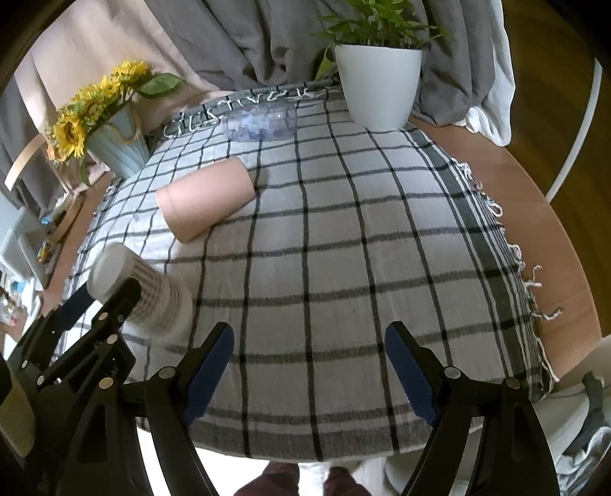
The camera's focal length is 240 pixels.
Along the camera's viewing axis, the checked cloth @ <344, 248> is 9.0 inches out.
Along the camera's viewing axis, the spot at pixel <191, 399> is 2.4 inches out.
Along the camera's viewing axis, the cup @ <145, 294> is 6.1 inches out.
Along the camera's viewing axis, the spot at pixel <413, 192> is 10.1 inches out.
Along the camera's viewing axis, the spot at pixel <325, 339> is 7.3 inches out.
Along the camera's viewing axis, the spot at pixel <418, 126> is 13.7 inches out.
The distance from the camera to the spot at pixel <335, 330> comes out to 7.4 inches.
